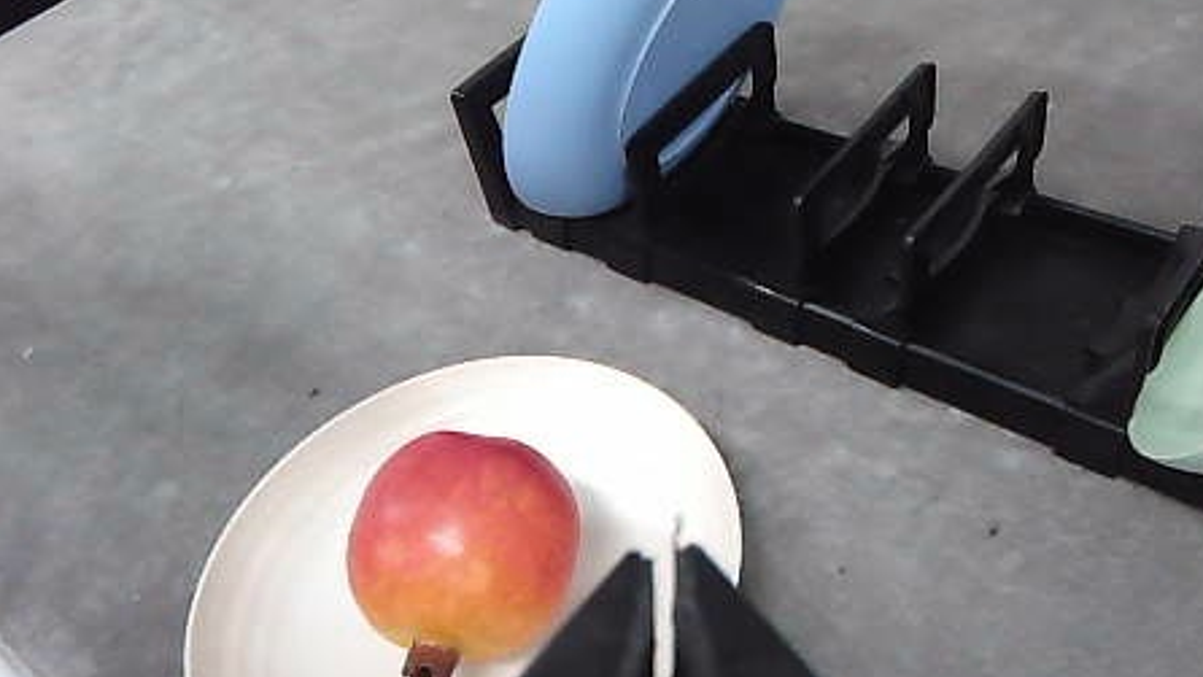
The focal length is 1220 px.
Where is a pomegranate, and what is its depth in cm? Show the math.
Pixel: (459, 538)
Edge pixels: (368, 622), (560, 474)
Size in pixels = √((560 − 368)² + (622 − 474)²) = 242 px
Physical size ≈ 8.0 cm
Depth = focal length × physical size ÷ size in pixels = 1220 × 8.0 ÷ 242 = 40.3 cm
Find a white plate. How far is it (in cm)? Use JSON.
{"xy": [316, 664], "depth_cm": 44.1}
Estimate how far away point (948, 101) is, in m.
0.63
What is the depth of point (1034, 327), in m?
0.50
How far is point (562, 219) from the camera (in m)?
0.58
